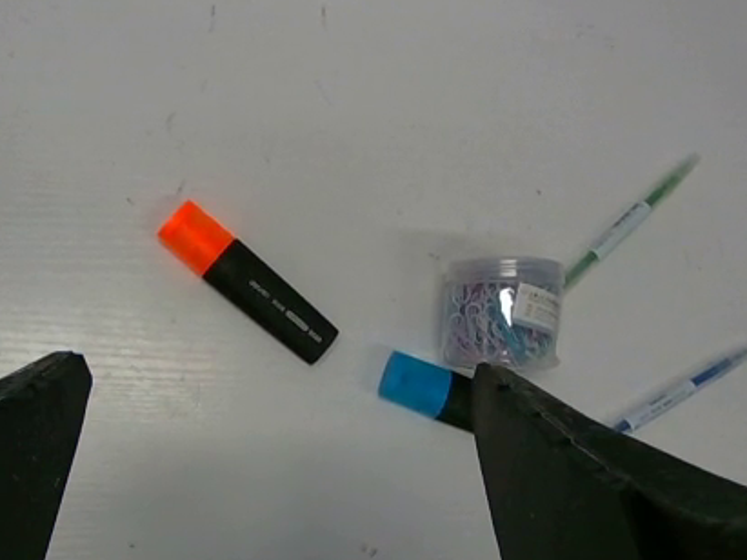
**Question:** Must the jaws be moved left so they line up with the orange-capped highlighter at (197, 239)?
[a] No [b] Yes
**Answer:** [b]

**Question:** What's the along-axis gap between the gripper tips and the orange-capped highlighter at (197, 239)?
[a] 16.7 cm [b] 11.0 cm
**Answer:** [a]

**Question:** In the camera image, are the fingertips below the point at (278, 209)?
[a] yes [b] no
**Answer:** [a]

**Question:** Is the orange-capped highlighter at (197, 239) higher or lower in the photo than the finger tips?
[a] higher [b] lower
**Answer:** [a]

